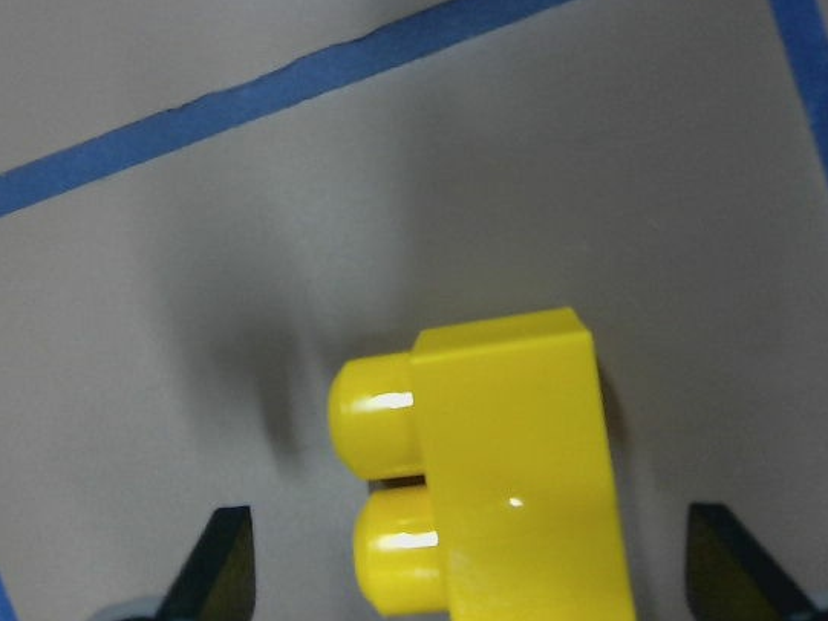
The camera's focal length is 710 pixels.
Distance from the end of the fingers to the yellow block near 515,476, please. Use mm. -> 34mm
